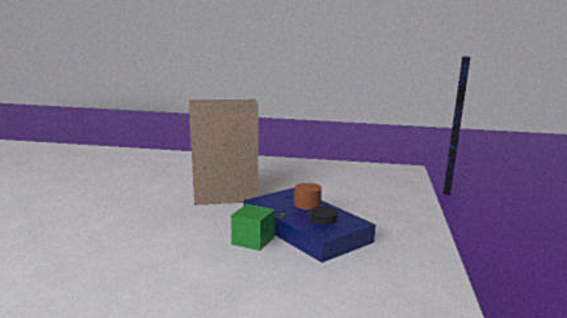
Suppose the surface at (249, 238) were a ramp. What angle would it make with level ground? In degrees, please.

90 deg

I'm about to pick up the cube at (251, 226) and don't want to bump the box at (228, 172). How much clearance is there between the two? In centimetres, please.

13.1 cm

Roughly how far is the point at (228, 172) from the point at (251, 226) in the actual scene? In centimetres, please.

19.4 cm

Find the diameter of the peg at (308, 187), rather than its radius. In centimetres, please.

4.6 cm

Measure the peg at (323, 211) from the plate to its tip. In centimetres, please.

1.4 cm

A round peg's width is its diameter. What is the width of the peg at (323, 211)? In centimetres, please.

4.5 cm

